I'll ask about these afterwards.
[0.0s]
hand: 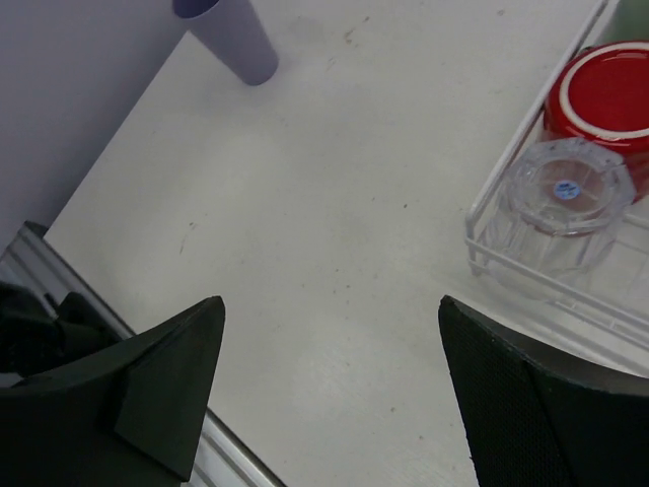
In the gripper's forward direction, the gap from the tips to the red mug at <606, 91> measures fifteen centimetres.
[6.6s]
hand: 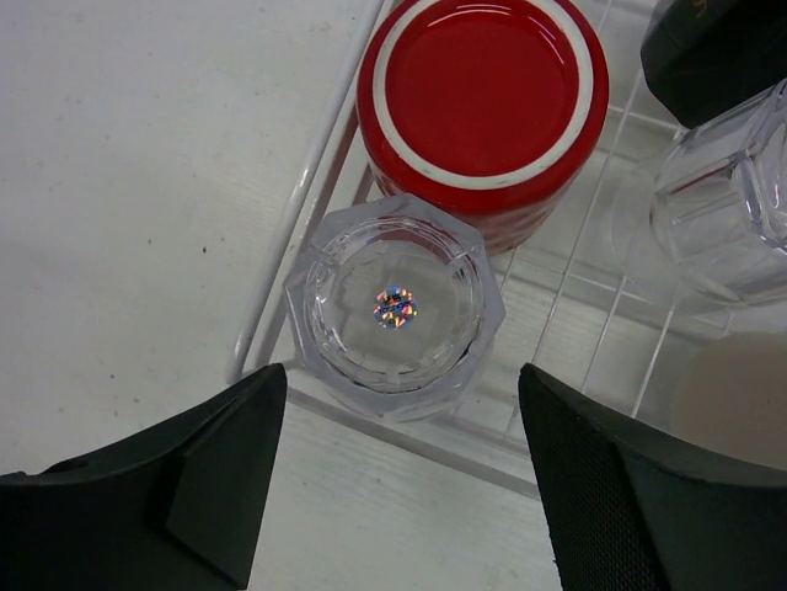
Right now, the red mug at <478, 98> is nine centimetres from the gripper tips.
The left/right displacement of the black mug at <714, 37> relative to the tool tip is twelve centimetres right.
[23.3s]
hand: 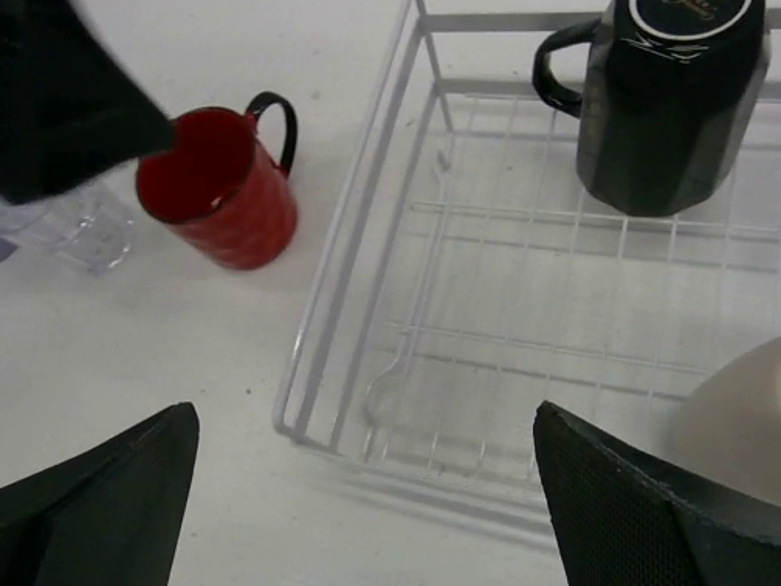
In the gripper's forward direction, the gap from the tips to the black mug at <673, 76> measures sixteen centimetres.
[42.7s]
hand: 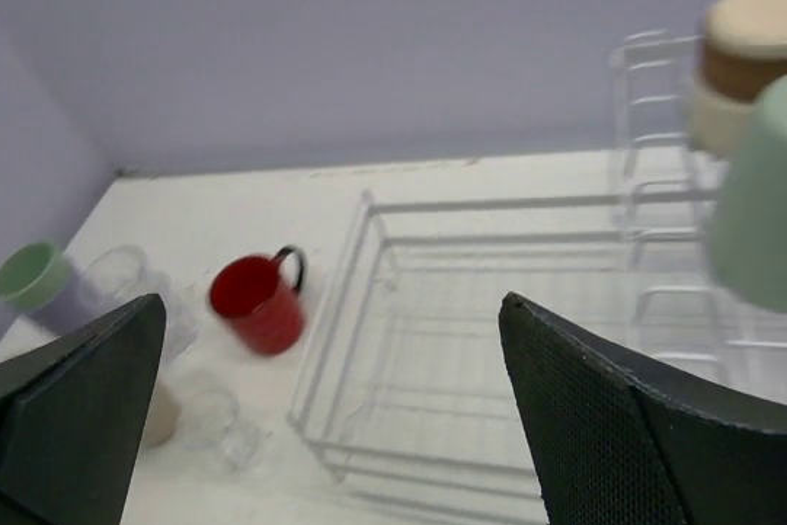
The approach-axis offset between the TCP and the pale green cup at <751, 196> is nine centimetres.
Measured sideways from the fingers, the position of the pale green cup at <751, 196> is nineteen centimetres right.
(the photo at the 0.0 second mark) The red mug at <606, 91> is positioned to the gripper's right.
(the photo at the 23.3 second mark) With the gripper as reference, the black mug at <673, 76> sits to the right.
